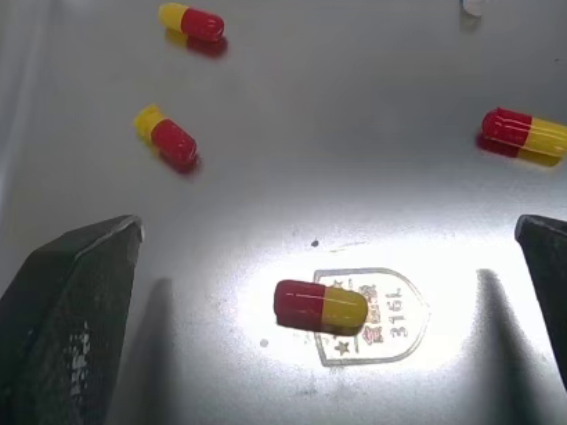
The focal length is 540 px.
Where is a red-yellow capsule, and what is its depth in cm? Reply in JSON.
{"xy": [304, 305], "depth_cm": 11.0}
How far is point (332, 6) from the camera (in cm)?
15.5
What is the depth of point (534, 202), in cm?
12.0
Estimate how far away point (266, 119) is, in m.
0.136
